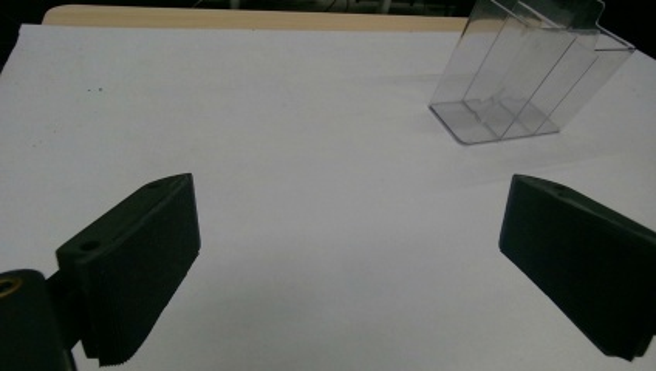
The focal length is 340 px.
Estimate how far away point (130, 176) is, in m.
0.210
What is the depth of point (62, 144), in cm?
21.8
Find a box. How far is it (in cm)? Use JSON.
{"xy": [526, 73], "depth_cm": 24.2}
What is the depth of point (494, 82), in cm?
24.7
